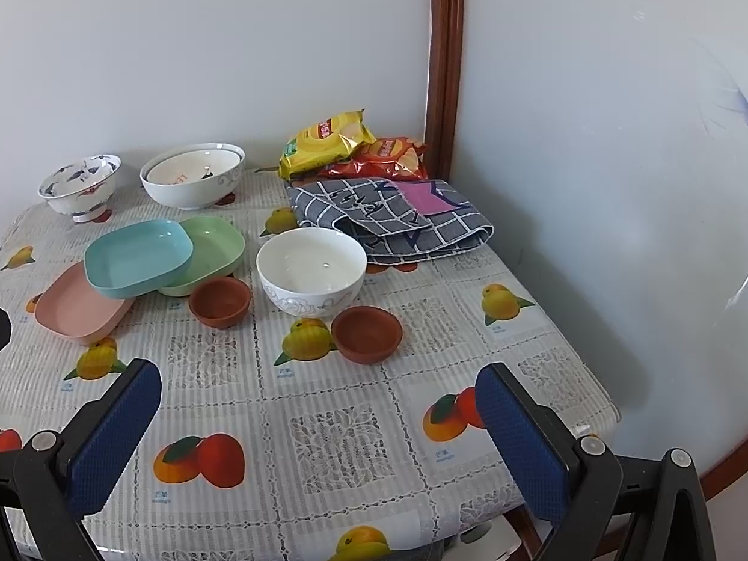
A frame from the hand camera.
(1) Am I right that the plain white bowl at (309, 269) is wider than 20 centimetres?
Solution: No.
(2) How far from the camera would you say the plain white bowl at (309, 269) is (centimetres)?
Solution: Approx. 45.1 centimetres.
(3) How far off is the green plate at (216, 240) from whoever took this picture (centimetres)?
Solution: Approx. 53.9 centimetres.
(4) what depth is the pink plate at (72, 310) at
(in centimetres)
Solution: Approx. 41.2 centimetres.
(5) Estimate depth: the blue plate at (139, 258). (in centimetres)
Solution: Approx. 45.5 centimetres.
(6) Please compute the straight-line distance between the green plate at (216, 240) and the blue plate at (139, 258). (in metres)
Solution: Approx. 0.124 metres.
